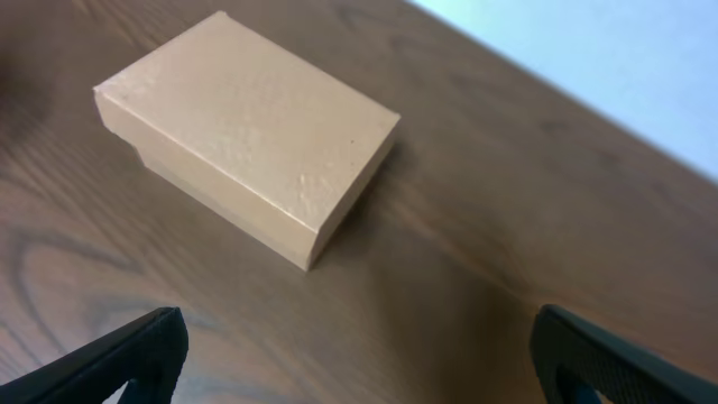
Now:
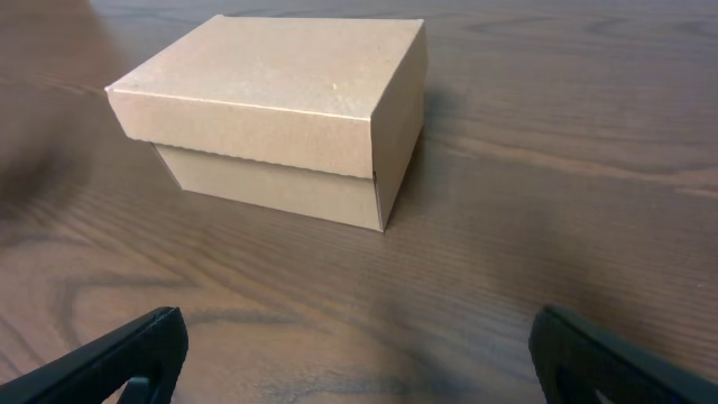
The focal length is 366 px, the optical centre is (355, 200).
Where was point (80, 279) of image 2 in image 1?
[32, 232]
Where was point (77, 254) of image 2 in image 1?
[31, 203]
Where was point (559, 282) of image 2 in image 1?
[412, 354]
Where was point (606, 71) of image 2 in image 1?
[533, 177]
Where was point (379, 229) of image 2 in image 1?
[304, 269]
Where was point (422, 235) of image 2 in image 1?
[335, 284]
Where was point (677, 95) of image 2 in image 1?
[565, 223]
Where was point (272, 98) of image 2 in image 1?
[247, 172]
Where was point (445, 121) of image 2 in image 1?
[393, 179]
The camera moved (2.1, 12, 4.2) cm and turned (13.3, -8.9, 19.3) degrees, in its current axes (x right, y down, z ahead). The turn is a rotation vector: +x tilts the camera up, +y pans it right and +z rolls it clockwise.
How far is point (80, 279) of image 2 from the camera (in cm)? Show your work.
Same point in image 1: (32, 232)
Lens distortion: small
Without the rotation = (32, 232) rotated by (-13.3, 8.9, -19.3) degrees = (141, 405)
Disparity in y = 405 - 279 = 126 px
Pixels from centre = 405 - 200 = 205 px
Depth = (focal length × move down - pixels from centre × move ahead) / disparity = (366 × 12 - 205 × 4.2) / 126 = (4392 - 861) / 126 = 3531 / 126 = 28.0 cm
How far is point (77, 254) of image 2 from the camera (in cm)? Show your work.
Same point in image 1: (31, 203)
Lens distortion: small
Without the rotation = (31, 203) rotated by (-13.3, 8.9, -19.3) degrees = (136, 377)
Disparity in y = 377 - 254 = 123 px
Pixels from centre = 377 - 200 = 177 px
Depth = (focal length × move down - pixels from centre × move ahead) / disparity = (366 × 12 - 177 × 4.2) / 123 = (4392 - 743.4) / 123 = 3648.6 / 123 = 29.7 cm
